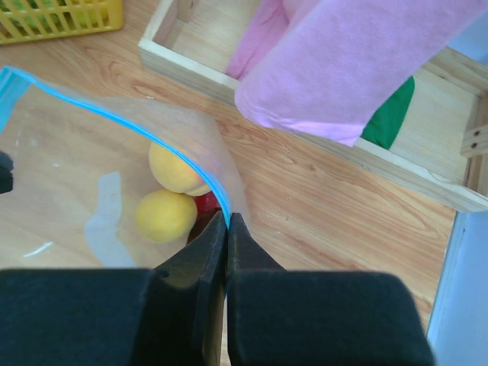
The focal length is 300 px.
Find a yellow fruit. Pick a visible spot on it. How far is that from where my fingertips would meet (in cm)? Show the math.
Where the fingertips would meet: pixel (228, 220), depth ≈ 14.9 cm
Yellow fruit: pixel (165, 213), depth ≈ 31.4 cm
Ahead = object depth - fingertip depth = 31.4 - 14.9 = 16.5 cm
Right of the fingertips ≈ -7.5 cm
Down from the fingertips ≈ 1.4 cm
Total distance = √(ahead² + right² + down²) = √(16.5² + (-7.5)² + 1.4²) = 18.2 cm
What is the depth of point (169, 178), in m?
0.302
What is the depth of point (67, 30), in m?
0.388
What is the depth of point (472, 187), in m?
0.479
